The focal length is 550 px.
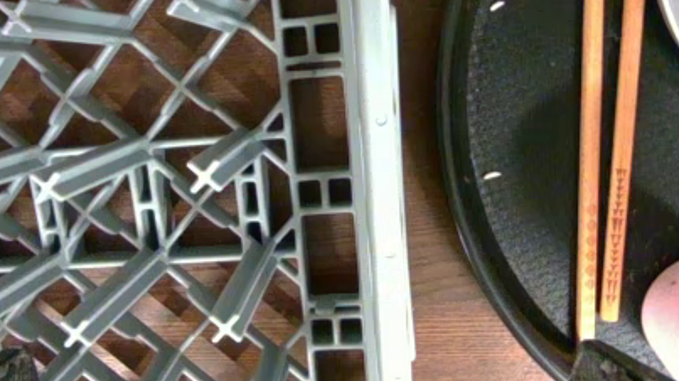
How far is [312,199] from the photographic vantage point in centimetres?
25.2

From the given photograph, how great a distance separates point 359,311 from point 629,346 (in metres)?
0.13

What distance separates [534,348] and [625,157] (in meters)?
0.10

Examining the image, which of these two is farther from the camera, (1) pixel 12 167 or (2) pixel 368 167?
(1) pixel 12 167

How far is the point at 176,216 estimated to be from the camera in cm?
25.9

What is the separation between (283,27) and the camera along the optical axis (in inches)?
9.11

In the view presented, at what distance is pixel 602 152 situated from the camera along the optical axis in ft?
0.82

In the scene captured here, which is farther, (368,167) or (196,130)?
(196,130)

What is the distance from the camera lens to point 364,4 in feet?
0.48

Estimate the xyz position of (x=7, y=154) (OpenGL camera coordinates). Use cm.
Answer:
(-14.4, 1.6, -22.8)

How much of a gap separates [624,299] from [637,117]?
0.282 ft

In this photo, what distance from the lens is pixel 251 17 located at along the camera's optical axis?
0.24m

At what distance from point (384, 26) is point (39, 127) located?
0.650 ft

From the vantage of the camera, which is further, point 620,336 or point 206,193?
point 620,336

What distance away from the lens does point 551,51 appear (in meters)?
0.24

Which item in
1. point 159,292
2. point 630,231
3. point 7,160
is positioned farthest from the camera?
point 159,292

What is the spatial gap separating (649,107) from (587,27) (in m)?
0.04

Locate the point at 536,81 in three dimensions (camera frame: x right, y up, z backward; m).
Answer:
(0.086, 0.048, -0.244)

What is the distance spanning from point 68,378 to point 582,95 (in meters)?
0.27

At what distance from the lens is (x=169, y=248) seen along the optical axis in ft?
0.85

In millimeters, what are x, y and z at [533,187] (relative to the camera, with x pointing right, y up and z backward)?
(88, 1, -255)

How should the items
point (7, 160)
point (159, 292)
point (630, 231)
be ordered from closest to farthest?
point (7, 160) < point (630, 231) < point (159, 292)

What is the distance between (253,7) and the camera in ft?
0.76
